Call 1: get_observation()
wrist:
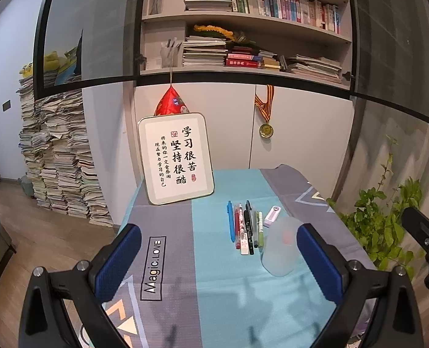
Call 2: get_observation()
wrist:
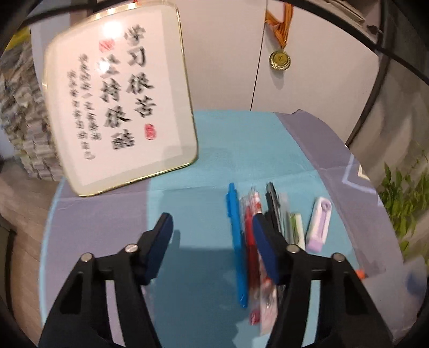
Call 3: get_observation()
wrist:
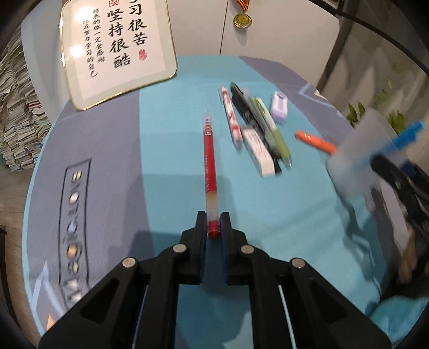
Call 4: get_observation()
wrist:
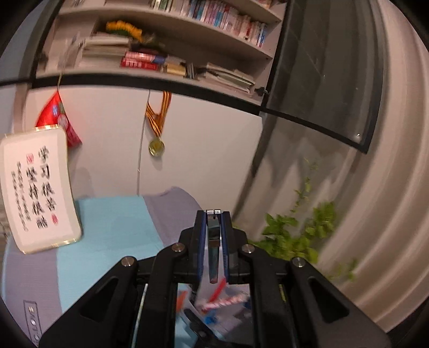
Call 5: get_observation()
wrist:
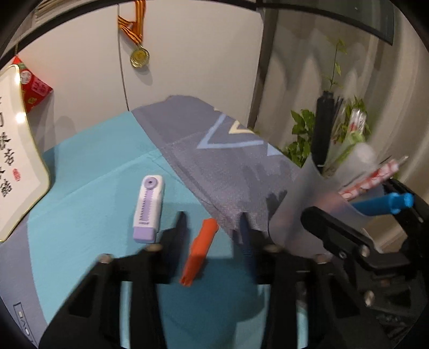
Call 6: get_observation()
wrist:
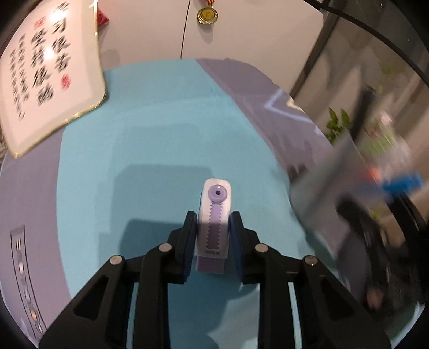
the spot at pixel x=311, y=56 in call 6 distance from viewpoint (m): 0.50
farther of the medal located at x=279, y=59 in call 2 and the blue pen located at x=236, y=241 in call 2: medal
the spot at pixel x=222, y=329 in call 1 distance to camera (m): 0.22
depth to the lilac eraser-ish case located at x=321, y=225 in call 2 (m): 0.16
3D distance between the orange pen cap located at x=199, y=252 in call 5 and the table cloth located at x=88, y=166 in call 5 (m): 0.21
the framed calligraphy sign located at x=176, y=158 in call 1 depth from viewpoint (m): 0.51
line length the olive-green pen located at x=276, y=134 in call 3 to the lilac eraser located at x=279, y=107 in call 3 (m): 0.06
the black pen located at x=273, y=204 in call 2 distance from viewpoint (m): 0.18
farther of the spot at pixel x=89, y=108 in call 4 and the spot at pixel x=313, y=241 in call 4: spot at pixel x=313, y=241 in call 4
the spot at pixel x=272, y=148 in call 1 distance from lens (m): 0.83
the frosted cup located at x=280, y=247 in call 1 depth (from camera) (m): 0.27
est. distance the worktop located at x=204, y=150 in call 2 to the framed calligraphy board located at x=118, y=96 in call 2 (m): 0.15
